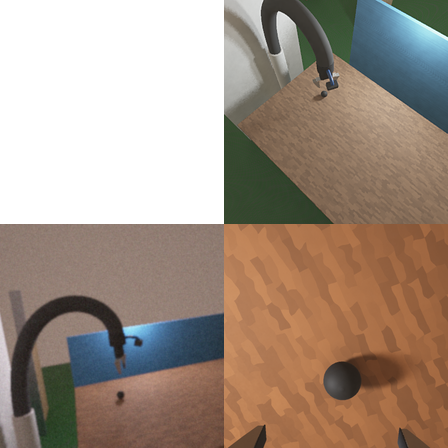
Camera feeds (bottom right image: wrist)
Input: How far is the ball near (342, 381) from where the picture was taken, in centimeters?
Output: approximately 21.7 centimeters
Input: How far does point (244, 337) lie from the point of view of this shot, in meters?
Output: approximately 0.244 meters
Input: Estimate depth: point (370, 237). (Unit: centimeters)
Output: approximately 21.8 centimeters
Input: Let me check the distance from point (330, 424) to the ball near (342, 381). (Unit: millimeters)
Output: approximately 78 millimeters
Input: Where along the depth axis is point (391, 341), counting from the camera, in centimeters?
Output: approximately 24.3 centimeters
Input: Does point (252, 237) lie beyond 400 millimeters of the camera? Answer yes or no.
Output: no
